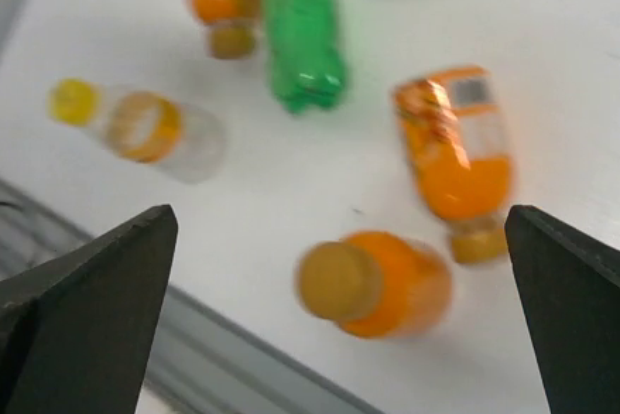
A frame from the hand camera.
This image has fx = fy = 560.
Moving at the same steady speed straight from the camera, which could the gripper reach first, the green bottle at (300, 3) or the orange bottle at (374, 283)?
Answer: the orange bottle
Suppose the image is a map with north at the top. Is the orange bottle at (374, 283) north of the green bottle at (300, 3)?
Answer: no
Suppose a cable pulls the orange bottle at (374, 283) and the green bottle at (300, 3) toward the lens at the same speed. Does the green bottle at (300, 3) arrive first?
Answer: no
